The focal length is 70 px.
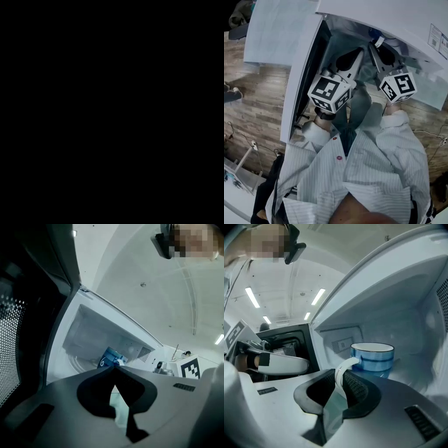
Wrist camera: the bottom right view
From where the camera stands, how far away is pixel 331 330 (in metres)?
0.249

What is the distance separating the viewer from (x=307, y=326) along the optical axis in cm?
21.0

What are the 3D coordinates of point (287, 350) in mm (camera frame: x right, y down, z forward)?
(-157, 46, 185)

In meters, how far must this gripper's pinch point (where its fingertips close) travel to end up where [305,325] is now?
0.168

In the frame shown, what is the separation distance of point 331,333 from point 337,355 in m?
0.096

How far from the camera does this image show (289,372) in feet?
0.258

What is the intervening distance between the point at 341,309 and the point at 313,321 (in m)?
0.128

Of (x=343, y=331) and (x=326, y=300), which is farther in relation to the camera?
(x=343, y=331)

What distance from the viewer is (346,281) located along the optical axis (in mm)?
68

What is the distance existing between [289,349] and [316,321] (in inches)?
5.05

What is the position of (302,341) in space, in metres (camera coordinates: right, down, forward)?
(-0.110, 0.018, 0.203)

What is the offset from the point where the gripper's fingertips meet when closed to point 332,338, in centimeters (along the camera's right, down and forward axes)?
(-1.5, -4.3, 15.2)

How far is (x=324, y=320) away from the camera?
0.449 feet

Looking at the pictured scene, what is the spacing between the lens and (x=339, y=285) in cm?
7.8

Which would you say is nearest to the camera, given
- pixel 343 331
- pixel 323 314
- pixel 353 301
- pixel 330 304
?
pixel 353 301

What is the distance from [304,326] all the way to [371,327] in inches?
11.79

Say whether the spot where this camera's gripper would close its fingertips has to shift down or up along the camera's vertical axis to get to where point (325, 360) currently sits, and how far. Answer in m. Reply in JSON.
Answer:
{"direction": "down", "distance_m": 0.035}

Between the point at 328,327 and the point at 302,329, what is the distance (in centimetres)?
8.9

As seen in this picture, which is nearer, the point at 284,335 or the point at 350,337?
the point at 284,335

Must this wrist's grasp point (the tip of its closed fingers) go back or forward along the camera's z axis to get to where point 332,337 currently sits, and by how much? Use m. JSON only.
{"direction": "forward", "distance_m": 0.151}

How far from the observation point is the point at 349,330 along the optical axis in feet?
1.030

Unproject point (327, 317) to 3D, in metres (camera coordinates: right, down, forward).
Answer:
(-0.016, -0.035, 0.123)

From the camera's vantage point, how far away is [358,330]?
13.48 inches

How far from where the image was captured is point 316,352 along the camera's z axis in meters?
0.216

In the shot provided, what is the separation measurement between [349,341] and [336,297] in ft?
0.835

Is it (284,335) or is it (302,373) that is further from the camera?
(284,335)

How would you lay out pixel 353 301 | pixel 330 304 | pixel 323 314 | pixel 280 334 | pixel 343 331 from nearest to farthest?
pixel 353 301
pixel 330 304
pixel 323 314
pixel 280 334
pixel 343 331
